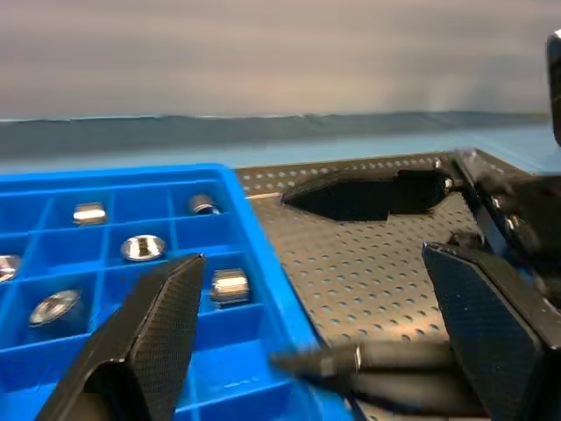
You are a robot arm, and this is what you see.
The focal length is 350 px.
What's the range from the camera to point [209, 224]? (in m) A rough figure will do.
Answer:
Along the camera's viewing axis, point [209, 224] is 0.30 m out.
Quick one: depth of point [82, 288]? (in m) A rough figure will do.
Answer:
The range from the camera to point [82, 288] is 0.23 m.
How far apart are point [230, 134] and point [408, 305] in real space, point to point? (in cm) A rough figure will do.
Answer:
Measured in 3D, the distance from point [230, 134] to point [408, 305] is 40 cm.
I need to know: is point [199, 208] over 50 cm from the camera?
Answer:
nope
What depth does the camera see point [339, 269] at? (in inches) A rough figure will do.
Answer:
The estimated depth of point [339, 269] from the camera is 12 in.
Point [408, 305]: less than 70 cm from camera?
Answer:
yep
